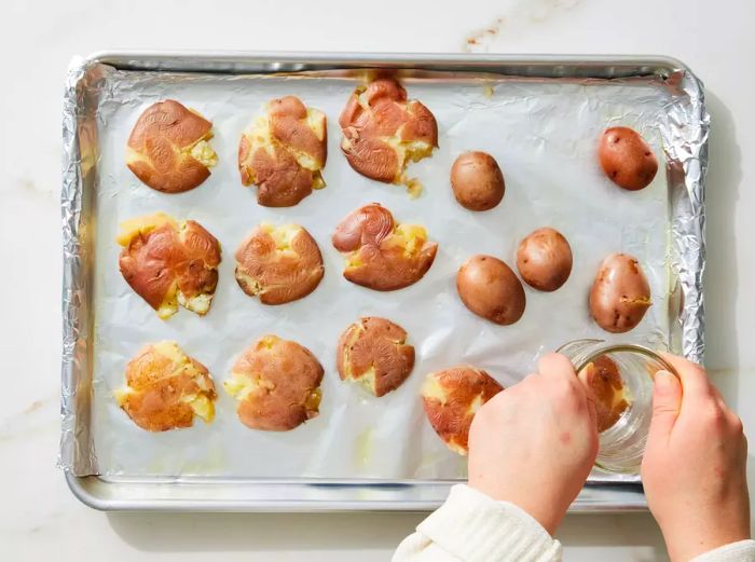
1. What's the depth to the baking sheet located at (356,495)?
31.5 inches.
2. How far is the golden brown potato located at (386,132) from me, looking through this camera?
32.0 inches.
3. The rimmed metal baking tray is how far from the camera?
32.0 inches.
